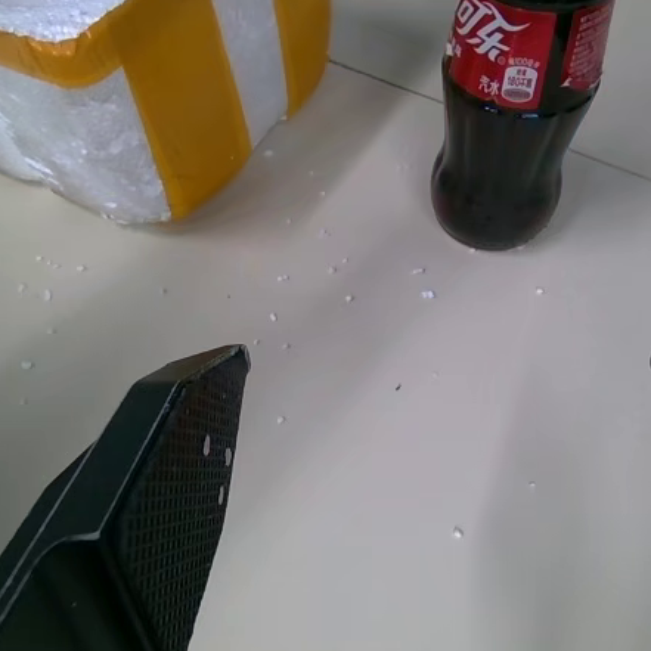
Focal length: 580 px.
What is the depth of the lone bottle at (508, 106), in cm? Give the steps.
Actual size ≈ 5.2 cm
Edge pixels: (443, 94), (580, 120)
Apparent size = √((580 − 443)² + (120 − 94)²) = 139 px
Depth = focal length × actual size / apparent size = 580 × 5.2 / 139 = 21.7 cm
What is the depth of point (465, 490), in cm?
21.4
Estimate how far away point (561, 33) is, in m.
0.182
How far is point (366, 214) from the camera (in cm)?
28.7
